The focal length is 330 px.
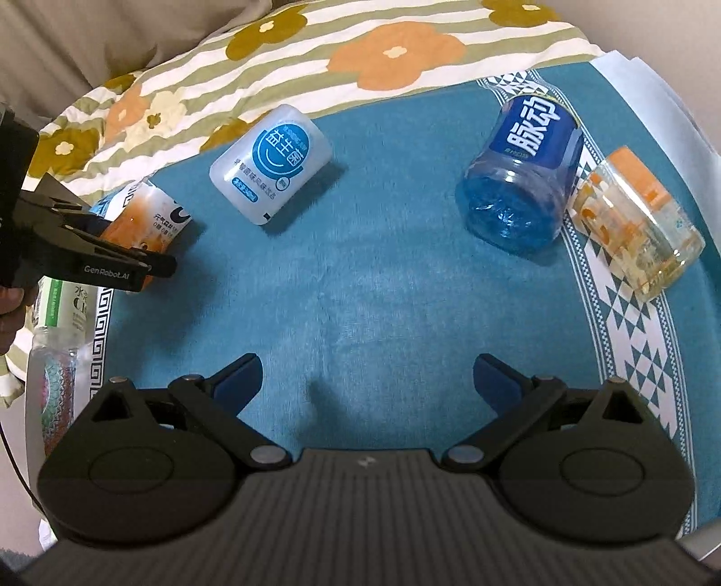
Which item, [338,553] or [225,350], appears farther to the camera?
[225,350]

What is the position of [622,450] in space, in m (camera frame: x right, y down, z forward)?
(0.052, 0.035, 0.045)

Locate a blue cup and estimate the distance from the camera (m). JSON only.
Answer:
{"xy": [523, 180], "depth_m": 0.151}

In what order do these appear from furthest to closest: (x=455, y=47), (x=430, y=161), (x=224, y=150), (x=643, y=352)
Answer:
(x=455, y=47)
(x=224, y=150)
(x=430, y=161)
(x=643, y=352)

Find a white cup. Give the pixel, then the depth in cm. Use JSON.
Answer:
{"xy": [271, 162], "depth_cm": 20.7}

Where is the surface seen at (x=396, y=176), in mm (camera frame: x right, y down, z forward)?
(24, -74, 242)

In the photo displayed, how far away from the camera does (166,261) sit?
0.218 meters

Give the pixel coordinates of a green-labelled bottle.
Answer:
(59, 316)

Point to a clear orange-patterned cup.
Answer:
(640, 230)

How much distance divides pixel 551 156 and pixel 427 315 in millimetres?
117

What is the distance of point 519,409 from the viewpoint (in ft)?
0.232

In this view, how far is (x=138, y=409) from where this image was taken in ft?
0.209

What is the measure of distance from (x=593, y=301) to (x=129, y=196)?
46.5cm

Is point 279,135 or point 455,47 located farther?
point 455,47

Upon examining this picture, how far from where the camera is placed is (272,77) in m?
0.660

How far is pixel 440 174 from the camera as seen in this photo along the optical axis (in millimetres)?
235

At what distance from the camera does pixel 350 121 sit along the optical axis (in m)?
0.278

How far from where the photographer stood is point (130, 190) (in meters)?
0.328

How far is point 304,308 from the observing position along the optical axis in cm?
21.7

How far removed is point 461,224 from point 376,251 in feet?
0.197

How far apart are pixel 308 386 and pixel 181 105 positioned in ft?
2.993
